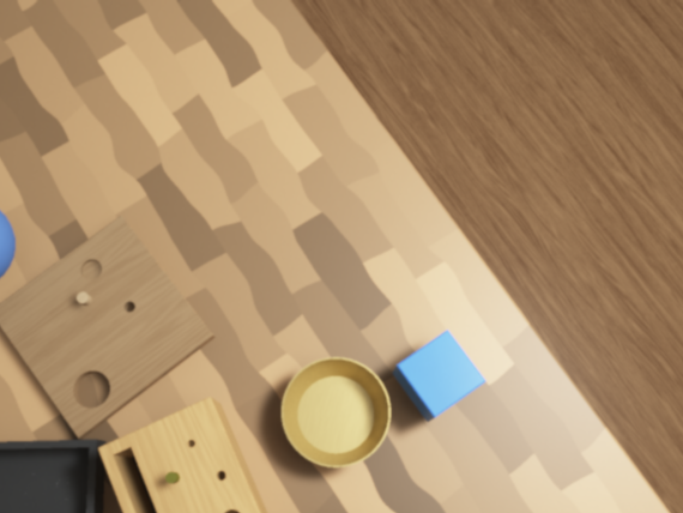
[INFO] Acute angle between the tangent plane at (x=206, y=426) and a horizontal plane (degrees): 0
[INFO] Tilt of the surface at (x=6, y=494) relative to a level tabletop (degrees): 0
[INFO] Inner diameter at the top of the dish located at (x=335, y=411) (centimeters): 7
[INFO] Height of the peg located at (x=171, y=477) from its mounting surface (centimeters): 1
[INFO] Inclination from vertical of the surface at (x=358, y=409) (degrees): 90
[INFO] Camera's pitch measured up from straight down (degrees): 16
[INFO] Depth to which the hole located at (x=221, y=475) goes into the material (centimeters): 1
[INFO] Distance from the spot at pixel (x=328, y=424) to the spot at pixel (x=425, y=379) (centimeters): 8
